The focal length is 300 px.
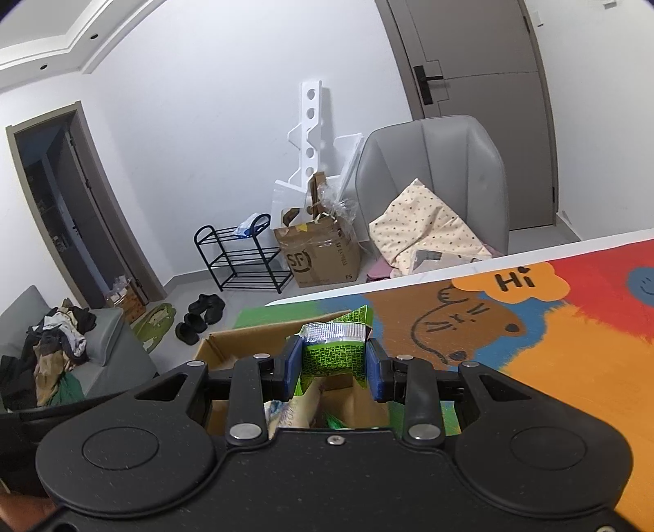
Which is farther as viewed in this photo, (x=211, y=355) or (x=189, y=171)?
(x=189, y=171)

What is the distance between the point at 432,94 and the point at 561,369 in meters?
1.682

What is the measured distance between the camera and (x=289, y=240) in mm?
1784

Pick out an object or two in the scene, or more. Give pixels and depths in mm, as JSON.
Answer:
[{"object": "green snack packet", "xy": [333, 352], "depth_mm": 128}]

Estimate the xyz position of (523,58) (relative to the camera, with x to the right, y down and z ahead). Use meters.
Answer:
(1.085, -1.223, 1.194)

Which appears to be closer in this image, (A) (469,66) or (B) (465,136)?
(B) (465,136)

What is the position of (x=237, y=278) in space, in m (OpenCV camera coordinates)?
(-0.781, 0.066, 2.360)

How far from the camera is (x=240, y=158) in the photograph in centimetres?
190.8

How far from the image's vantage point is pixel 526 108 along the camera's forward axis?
1360 mm

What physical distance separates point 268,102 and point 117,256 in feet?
6.466

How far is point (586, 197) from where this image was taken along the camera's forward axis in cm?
117.9

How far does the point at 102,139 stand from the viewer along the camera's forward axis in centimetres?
189.4

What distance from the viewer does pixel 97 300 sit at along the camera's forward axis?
2.605 meters

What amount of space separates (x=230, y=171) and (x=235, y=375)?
214.5 centimetres

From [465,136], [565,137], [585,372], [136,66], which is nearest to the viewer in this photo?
[585,372]

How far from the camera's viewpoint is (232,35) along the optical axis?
1442 mm

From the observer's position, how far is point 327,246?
1.755 metres

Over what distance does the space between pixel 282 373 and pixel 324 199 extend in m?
1.654
